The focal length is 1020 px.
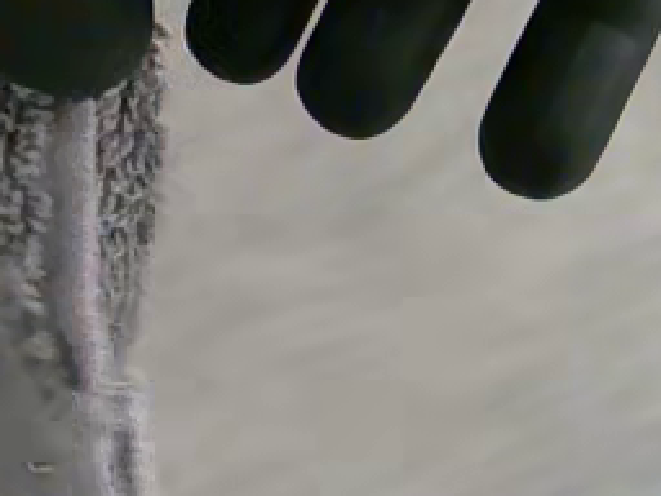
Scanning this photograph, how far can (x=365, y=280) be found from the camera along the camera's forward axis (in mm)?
606

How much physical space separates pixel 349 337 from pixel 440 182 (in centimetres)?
10.5

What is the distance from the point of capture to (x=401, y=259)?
0.609 meters

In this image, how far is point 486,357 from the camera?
0.629 metres

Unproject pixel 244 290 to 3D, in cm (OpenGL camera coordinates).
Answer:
(-5.1, -2.4, -59.3)

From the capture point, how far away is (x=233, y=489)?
61.1 centimetres

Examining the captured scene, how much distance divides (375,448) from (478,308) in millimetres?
104

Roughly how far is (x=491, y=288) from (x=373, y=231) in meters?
0.081

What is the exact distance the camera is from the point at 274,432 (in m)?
0.611

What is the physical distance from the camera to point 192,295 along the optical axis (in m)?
0.587

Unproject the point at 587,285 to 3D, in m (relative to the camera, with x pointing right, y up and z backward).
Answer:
(0.153, -0.021, -0.635)

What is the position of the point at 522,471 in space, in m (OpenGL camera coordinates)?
(0.115, -0.135, -0.647)

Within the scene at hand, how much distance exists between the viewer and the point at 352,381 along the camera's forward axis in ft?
2.018

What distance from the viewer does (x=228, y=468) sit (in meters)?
0.609

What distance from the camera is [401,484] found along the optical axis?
0.632 m
